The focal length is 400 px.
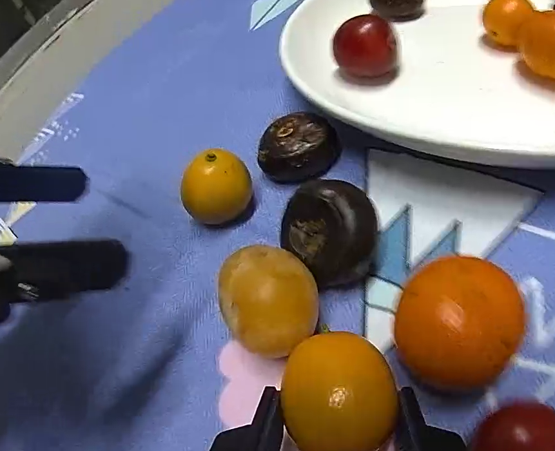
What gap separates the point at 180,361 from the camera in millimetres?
169

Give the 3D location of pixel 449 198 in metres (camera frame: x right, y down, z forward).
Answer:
(0.076, -0.014, 0.166)

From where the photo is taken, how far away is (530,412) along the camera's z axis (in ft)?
0.290

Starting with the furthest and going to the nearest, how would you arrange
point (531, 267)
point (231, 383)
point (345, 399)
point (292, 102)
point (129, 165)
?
point (129, 165)
point (292, 102)
point (231, 383)
point (531, 267)
point (345, 399)

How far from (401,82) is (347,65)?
32 mm

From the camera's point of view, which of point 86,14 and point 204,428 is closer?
point 204,428

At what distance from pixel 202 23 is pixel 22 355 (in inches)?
14.36

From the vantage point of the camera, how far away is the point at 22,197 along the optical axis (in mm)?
170

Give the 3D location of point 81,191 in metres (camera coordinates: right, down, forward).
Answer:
(-0.103, -0.022, 0.190)

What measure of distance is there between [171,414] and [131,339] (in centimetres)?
4.9

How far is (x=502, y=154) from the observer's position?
0.130m

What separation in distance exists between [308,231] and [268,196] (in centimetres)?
5.6

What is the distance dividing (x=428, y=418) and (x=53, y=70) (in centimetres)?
137.2

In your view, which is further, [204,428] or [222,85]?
[222,85]

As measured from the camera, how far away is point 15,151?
1049mm

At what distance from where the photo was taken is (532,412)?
88mm

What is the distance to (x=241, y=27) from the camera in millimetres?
350

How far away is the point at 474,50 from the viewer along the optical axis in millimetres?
209

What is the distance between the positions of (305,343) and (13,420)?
8.47 inches

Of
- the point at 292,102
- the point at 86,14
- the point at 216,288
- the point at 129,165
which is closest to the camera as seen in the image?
the point at 216,288

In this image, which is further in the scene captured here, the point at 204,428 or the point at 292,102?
the point at 292,102

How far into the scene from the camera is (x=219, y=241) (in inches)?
7.88

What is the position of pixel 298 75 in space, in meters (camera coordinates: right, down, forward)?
(0.009, -0.079, 0.199)
